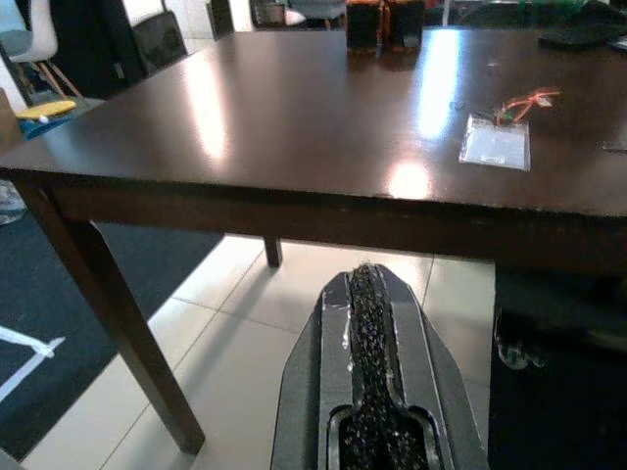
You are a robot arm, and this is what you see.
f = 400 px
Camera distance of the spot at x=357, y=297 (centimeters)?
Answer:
Estimated at 8.9 cm.
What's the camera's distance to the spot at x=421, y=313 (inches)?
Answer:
The spot at x=421, y=313 sits about 3.2 in away.
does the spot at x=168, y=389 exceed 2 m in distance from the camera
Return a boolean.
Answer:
false
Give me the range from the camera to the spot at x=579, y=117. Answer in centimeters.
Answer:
43.9 cm from the camera.
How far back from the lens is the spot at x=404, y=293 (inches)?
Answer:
Close to 3.5 in.
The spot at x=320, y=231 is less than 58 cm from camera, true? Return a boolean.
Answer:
true
